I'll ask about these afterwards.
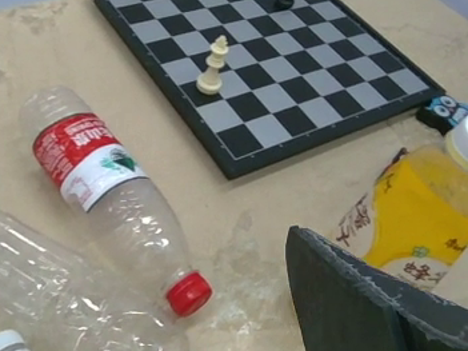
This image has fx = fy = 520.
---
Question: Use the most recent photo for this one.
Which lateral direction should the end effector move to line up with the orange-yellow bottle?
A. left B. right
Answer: B. right

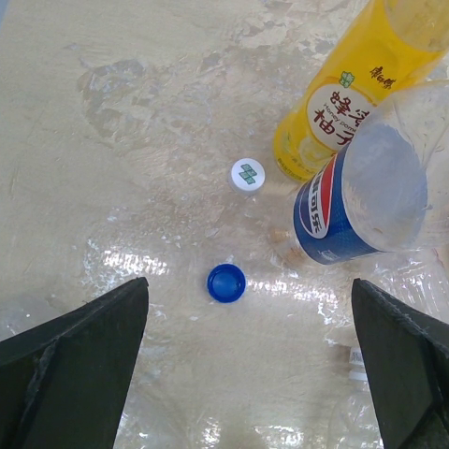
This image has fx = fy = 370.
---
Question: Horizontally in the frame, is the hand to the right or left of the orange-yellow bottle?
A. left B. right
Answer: A. left

